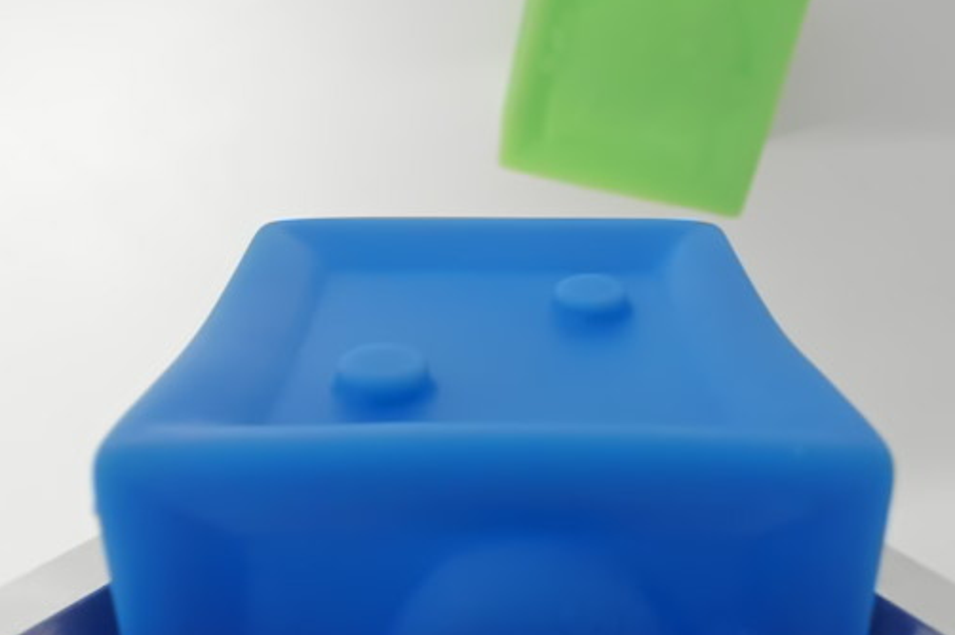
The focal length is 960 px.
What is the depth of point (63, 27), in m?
0.246
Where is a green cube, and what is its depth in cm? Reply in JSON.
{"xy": [661, 29], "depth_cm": 19.3}
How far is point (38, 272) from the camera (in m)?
0.266
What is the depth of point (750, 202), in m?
0.258
